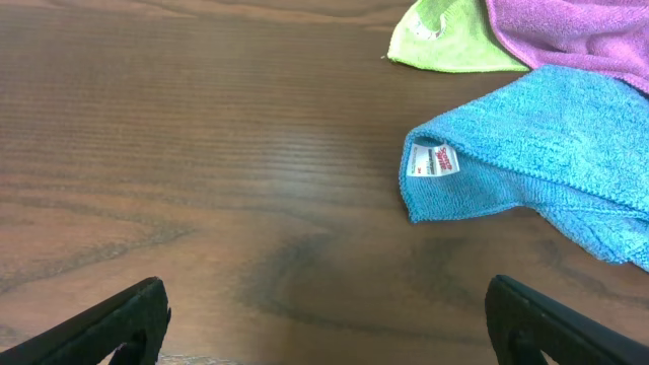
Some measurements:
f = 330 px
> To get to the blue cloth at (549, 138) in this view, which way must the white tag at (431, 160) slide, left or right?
Right
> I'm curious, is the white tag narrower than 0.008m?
No
